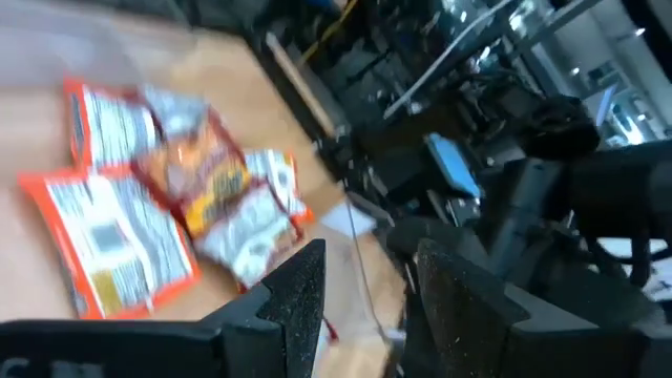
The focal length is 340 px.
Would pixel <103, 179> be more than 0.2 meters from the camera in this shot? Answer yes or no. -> Yes
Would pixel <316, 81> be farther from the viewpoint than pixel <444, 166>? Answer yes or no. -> Yes
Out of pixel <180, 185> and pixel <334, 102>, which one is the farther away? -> Pixel <334, 102>
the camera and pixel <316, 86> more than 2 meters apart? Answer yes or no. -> Yes
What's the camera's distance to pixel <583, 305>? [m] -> 0.192 meters
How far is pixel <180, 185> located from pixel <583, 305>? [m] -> 0.371 meters
